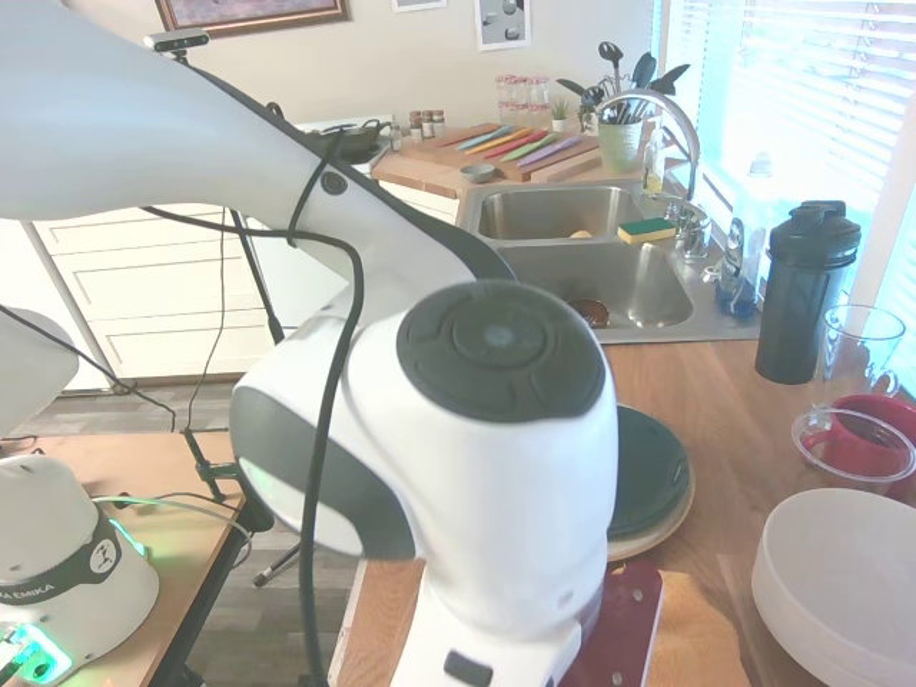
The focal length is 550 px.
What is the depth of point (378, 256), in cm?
30.7
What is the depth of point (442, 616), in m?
0.257
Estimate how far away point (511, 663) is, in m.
0.239
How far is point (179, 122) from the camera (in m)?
0.275
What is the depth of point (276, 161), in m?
0.298
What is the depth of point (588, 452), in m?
0.181
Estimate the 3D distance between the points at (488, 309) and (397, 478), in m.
0.072
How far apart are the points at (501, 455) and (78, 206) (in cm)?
25.4
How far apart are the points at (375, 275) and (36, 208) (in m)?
0.166
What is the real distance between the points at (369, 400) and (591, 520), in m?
0.092
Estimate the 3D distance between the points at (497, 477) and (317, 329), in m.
0.117
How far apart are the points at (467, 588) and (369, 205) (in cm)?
20.1
